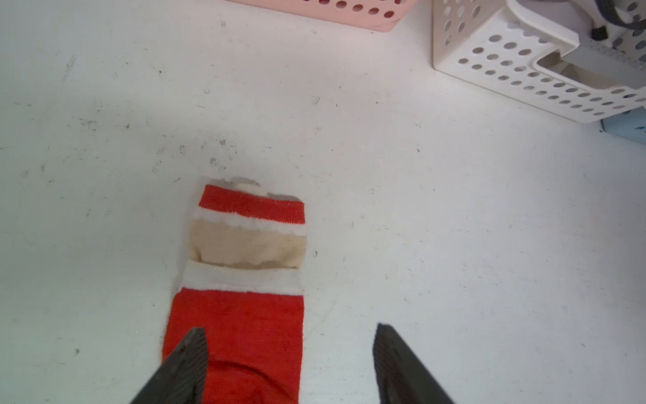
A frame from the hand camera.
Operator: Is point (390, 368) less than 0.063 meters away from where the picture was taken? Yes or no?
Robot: No.
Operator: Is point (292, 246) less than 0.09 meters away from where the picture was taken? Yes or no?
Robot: No.
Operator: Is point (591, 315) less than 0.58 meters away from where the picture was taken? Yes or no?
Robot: Yes.
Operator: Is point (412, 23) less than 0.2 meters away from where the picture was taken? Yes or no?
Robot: No.
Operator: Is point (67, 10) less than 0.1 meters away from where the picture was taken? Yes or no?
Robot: No.
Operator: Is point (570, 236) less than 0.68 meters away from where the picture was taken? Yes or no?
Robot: Yes.
